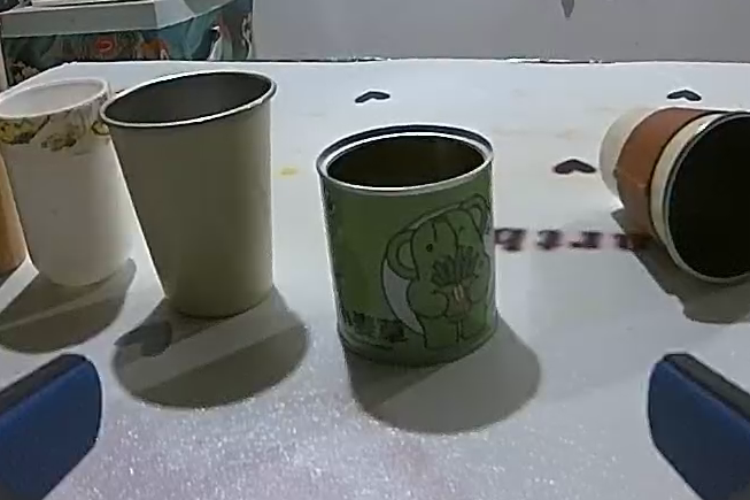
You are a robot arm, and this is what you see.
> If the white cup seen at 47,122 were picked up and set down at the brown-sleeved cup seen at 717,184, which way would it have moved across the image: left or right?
right
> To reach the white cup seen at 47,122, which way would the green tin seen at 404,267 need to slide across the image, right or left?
left
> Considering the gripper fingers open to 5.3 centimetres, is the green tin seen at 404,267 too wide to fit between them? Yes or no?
Yes.
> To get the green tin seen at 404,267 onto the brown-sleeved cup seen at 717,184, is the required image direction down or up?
up
